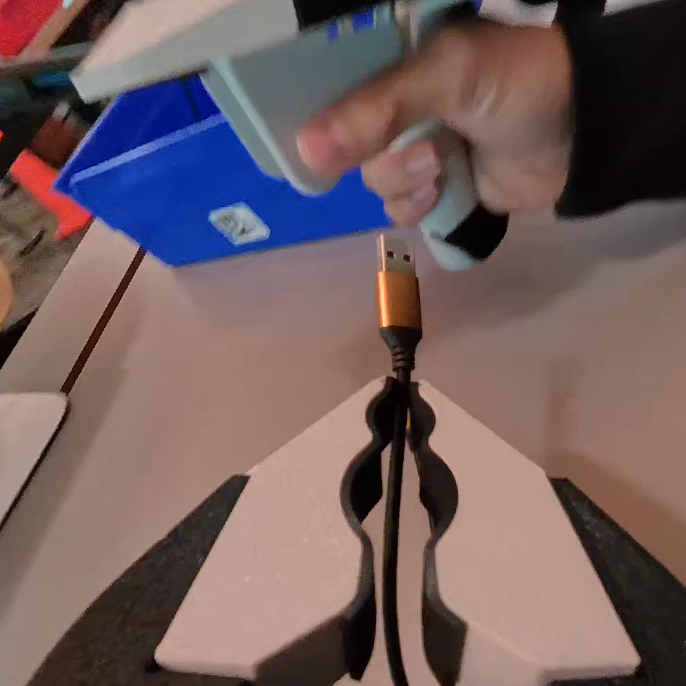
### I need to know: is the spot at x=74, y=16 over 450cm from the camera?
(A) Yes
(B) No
B

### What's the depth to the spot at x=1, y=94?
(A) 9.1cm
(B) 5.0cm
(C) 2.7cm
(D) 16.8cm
D

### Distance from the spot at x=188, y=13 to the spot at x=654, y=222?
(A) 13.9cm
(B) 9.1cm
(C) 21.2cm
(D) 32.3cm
C

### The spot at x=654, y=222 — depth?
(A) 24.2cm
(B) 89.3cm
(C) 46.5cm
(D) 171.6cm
A

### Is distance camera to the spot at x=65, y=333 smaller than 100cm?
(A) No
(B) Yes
B

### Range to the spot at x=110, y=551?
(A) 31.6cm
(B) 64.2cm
A

